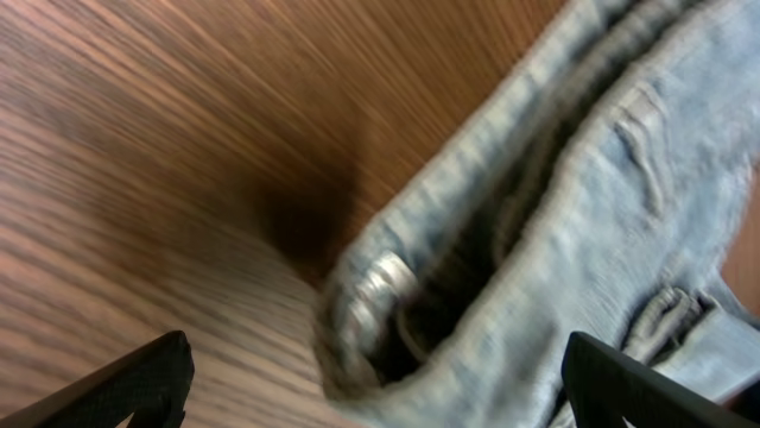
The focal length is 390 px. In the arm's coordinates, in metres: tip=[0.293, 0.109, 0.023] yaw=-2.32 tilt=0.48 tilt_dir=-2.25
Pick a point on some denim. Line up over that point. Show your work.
Denim: pixel (513, 231)
Where the gripper would land: (321, 270)
Gap right in the picture ≈ 0.085 m
Gap up in the picture ≈ -0.004 m
Picture right, in the arm's axes = (cos(yaw), sin(yaw)) = (cos(-2.32), sin(-2.32)) = (-0.681, -0.732)
Picture up, in the arm's axes = (-sin(yaw), cos(yaw)) = (0.732, -0.681)
Move = gap right * picture right + gap up * picture up = 0.085 * (-0.681, -0.732) + (-0.004) * (0.732, -0.681) = (-0.061, -0.059) m
Goal = tip + move = (0.293, 0.109) + (-0.061, -0.059) = (0.232, 0.050) m
Length of the move = sqrt((-0.061)^2 + (-0.059)^2) = 0.085 m
Lined up before the move (within 0.02 m)? 0.085 >= 0.02, so no
